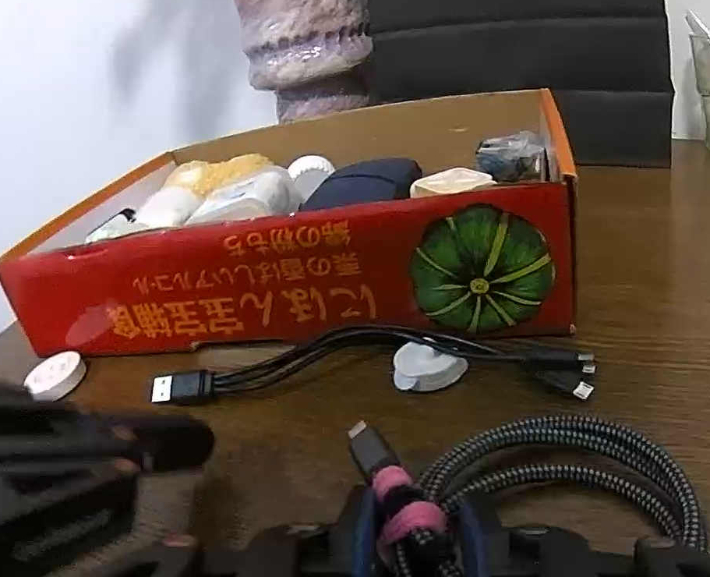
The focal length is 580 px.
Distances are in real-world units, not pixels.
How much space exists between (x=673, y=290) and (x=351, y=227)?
16.1cm

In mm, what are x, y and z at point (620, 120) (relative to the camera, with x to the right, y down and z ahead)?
(208, -141, 419)

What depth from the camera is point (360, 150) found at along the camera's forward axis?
1.487 feet

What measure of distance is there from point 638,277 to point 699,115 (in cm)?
30.9

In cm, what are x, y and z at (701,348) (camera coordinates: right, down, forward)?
(14.4, 2.2, 21.1)

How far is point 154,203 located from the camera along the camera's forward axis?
16.40 inches

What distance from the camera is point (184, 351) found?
0.30m

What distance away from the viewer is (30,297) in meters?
0.31

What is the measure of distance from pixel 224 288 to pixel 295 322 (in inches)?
1.47

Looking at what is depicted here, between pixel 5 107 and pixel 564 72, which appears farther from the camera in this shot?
pixel 5 107

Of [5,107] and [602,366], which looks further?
[5,107]

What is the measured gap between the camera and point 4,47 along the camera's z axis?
2.842ft

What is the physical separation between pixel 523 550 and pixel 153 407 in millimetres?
213

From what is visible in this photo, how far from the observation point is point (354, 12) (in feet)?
1.70

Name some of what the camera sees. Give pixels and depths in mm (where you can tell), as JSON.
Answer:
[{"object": "small white puck", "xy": [426, 367], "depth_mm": 227}, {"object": "flower vase", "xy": [302, 23], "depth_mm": 498}, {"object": "coiled braided cable", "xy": [570, 490]}, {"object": "red cardboard box", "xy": [290, 303], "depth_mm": 262}]

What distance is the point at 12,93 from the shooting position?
0.91m

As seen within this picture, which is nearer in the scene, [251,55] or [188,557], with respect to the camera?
[188,557]

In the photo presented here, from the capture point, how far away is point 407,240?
230mm
